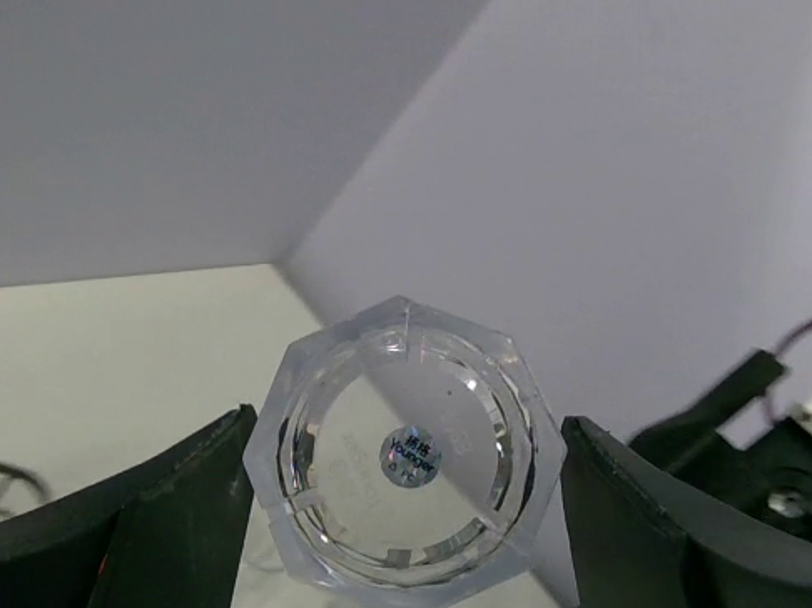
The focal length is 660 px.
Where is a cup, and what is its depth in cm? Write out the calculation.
Location: (400, 453)
Edge pixels: (341, 322), (467, 597)
Size in the image = √((467 - 341)² + (597 - 322)²) = 302 px
Real size ≈ 6.4 cm
Depth = focal length · real size / size in the image = 660 · 6.4 / 302 = 14.0 cm
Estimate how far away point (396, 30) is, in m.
0.780
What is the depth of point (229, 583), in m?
0.128
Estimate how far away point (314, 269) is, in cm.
105.1
